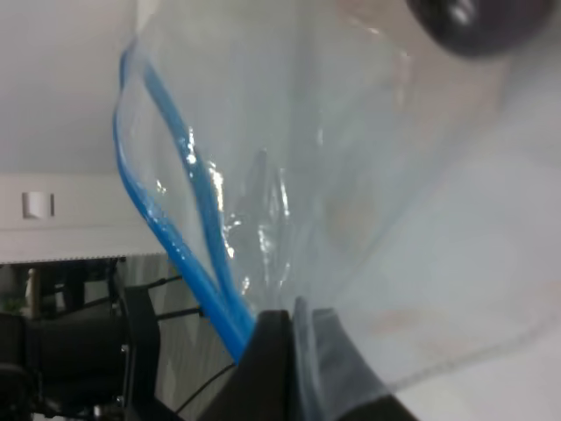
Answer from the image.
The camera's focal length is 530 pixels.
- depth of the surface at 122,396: 62 centimeters
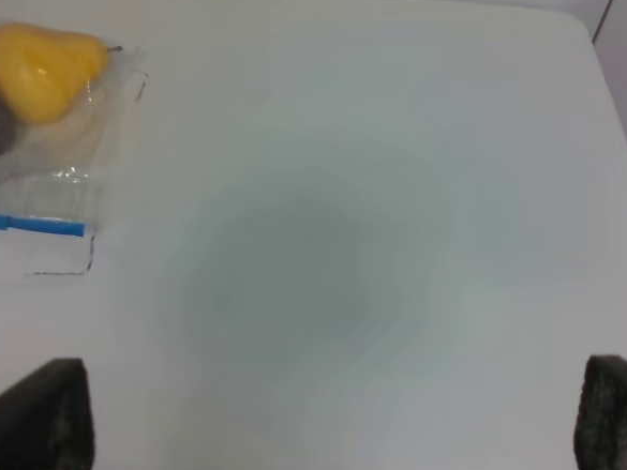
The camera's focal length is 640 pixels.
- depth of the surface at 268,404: 37 centimeters
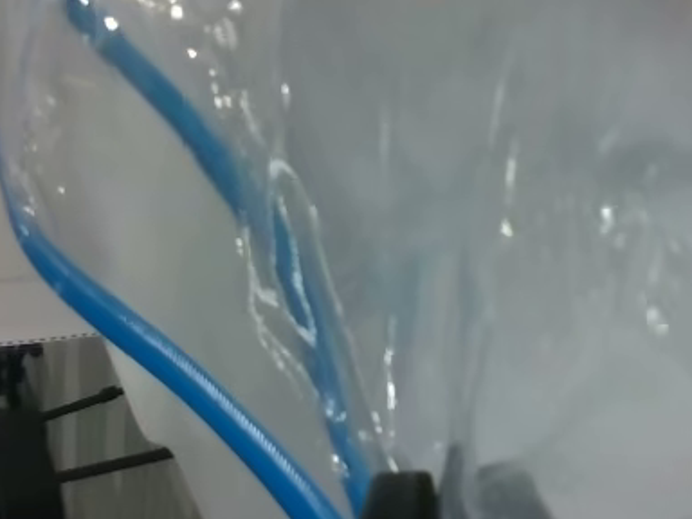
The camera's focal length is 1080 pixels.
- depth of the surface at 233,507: 41 centimeters
